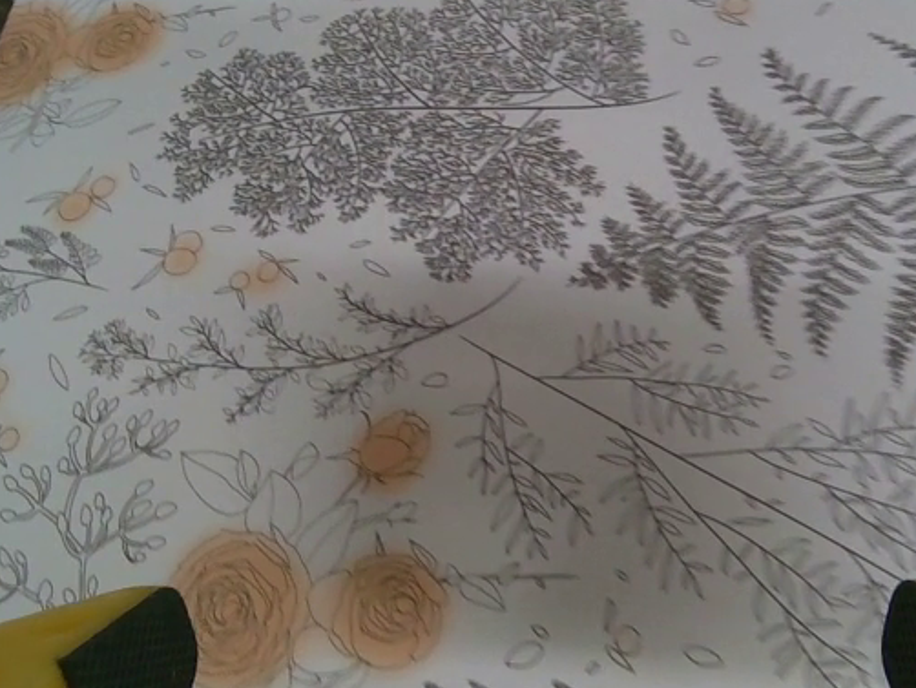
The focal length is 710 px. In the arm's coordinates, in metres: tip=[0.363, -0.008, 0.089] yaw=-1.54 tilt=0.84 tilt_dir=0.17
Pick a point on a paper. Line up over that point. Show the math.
Paper: pixel (530, 309)
Spot straight below the gripper: (584, 626)
Gap right in the image ≈ -0.012 m
Gap up in the image ≈ 0.080 m
Image right, in the arm's axes = (cos(yaw), sin(yaw)) = (cos(-1.54), sin(-1.54)) = (0.031, -1.000)
Image up, in the arm's axes = (-sin(yaw), cos(yaw)) = (1.000, 0.031)
Move = gap right × image right + gap up × image up = -0.012 × (0.031, -1.000) + 0.080 × (1.000, 0.031) = (0.080, 0.014) m
Goal = tip + move = (0.363, -0.008) + (0.080, 0.014) = (0.443, 0.006) m
Length of the move = √(0.080² + 0.014²) = 0.081 m
Lined up already (within 0.02 m)? 0.081 ≥ 0.02, so no
